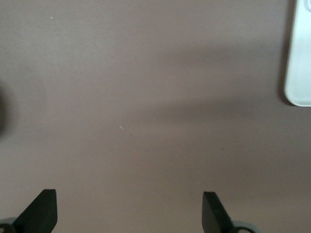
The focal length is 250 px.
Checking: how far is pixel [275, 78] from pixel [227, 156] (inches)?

The direct distance between pixel [275, 78] and pixel [227, 156] works out to 6.4 in.

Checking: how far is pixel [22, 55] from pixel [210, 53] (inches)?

The direct distance between pixel [22, 55] and pixel [210, 53] works out to 12.4 in.

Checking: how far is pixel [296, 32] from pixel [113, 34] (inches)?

The direct distance between pixel [296, 32] and pixel [113, 34] works out to 11.9 in.

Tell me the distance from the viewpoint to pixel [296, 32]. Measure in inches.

Pixel [296, 32] lies at roughly 16.3 in from the camera.

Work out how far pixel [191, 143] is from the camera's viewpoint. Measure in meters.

Measured from the camera, pixel [191, 143] is 0.459 m away.

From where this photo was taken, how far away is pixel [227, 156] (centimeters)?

The range from the camera to pixel [227, 156] is 47.0 cm.

